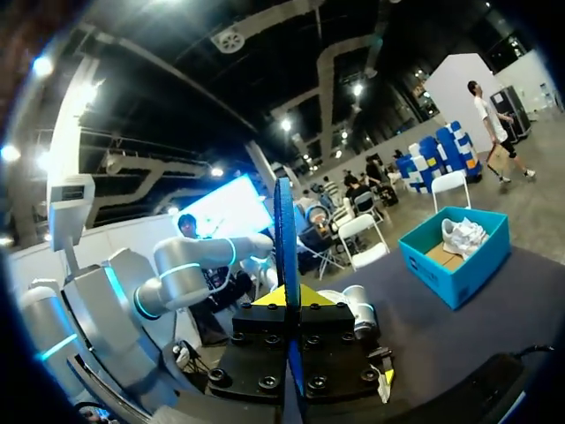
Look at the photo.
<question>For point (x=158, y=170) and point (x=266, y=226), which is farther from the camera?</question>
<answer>As for point (x=158, y=170) and point (x=266, y=226), the farther away is point (x=158, y=170).</answer>
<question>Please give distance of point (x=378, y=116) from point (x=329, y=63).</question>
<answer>A straight line from point (x=378, y=116) to point (x=329, y=63) would be 3.08 m long.</answer>
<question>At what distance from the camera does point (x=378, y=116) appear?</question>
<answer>The camera is separated from point (x=378, y=116) by 5.87 m.</answer>
